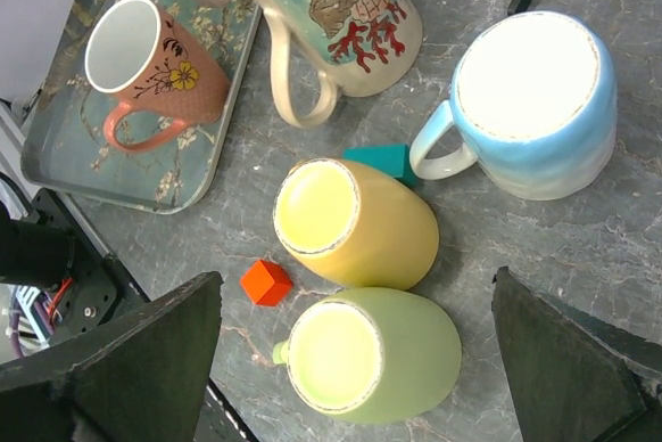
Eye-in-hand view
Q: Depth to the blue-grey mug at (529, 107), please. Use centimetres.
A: 24.6 cm
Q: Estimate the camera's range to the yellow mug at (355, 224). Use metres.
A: 0.263 m
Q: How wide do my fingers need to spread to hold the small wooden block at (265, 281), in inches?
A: 1.3 in
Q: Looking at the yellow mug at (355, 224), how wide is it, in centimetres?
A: 7.0 cm
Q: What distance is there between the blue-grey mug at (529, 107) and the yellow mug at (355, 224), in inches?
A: 4.2 in
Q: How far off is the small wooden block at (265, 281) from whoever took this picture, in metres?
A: 0.375 m
